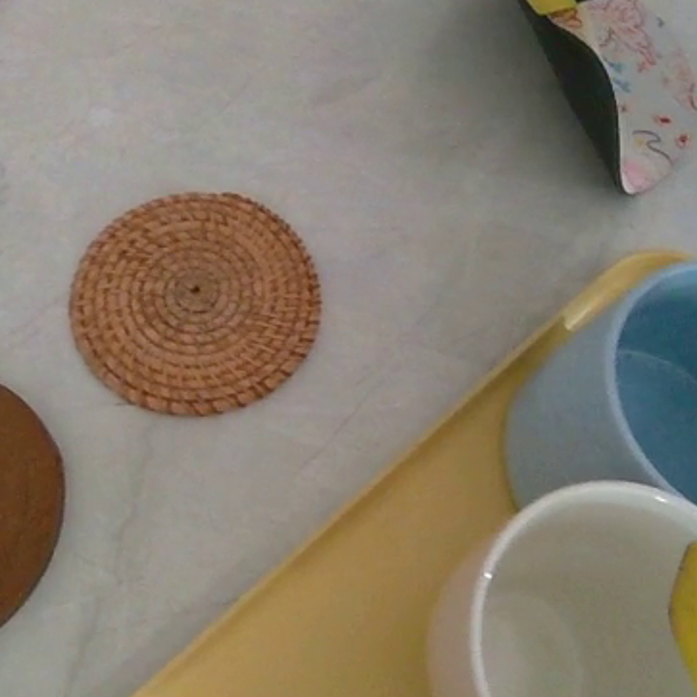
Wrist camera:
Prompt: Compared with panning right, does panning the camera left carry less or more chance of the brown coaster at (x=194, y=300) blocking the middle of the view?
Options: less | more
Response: more

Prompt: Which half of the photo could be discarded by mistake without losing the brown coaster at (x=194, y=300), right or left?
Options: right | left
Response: right

